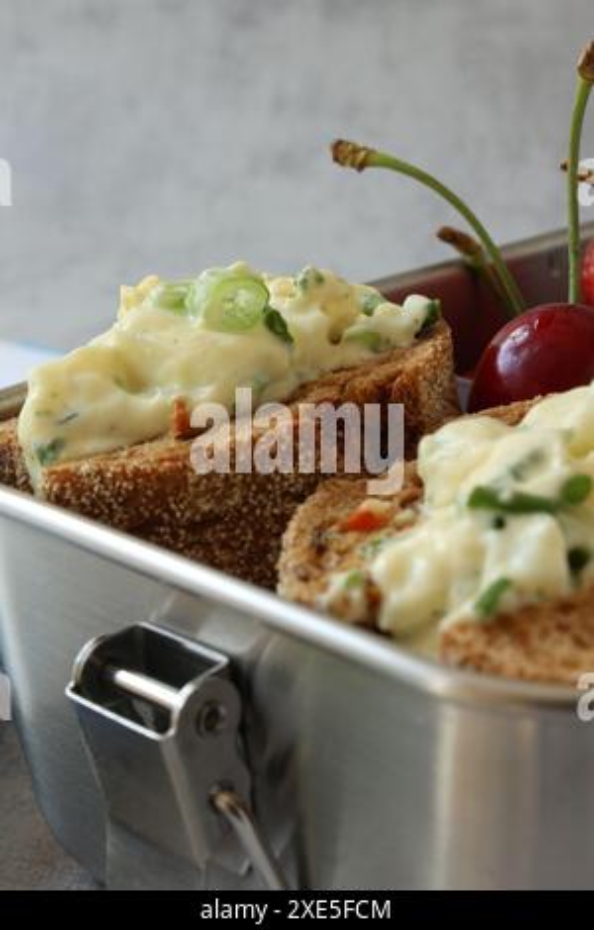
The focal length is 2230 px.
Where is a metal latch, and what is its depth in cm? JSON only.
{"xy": [169, 760], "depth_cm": 30.7}
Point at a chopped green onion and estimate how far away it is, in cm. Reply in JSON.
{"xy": [509, 503], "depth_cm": 30.8}
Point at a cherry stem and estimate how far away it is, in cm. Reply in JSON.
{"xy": [428, 181], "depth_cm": 44.3}
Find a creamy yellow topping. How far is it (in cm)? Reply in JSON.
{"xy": [204, 355], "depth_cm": 36.0}
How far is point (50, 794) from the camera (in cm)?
35.6
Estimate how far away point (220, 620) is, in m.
0.31
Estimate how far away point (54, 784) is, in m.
0.35
